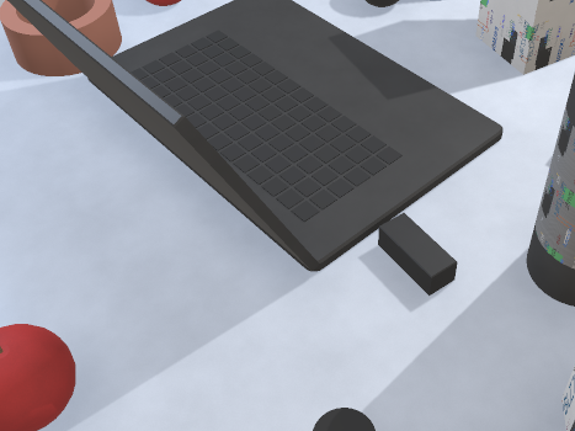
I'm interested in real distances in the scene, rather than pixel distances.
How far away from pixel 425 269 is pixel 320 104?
0.217m

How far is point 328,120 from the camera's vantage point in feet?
2.198

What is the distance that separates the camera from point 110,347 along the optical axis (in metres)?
0.537

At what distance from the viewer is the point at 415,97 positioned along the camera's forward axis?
27.00 inches

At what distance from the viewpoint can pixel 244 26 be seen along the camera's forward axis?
0.781 metres

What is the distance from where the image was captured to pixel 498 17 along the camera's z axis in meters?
0.721

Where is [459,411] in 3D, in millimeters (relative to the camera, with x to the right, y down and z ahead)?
(112, 128, 483)

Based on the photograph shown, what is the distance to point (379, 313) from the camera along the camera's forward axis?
54.0 centimetres

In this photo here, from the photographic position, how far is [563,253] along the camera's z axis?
1.649 feet

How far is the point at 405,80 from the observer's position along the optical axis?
704 mm

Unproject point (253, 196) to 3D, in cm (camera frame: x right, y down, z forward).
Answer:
(-2.1, -1.2, 46.2)
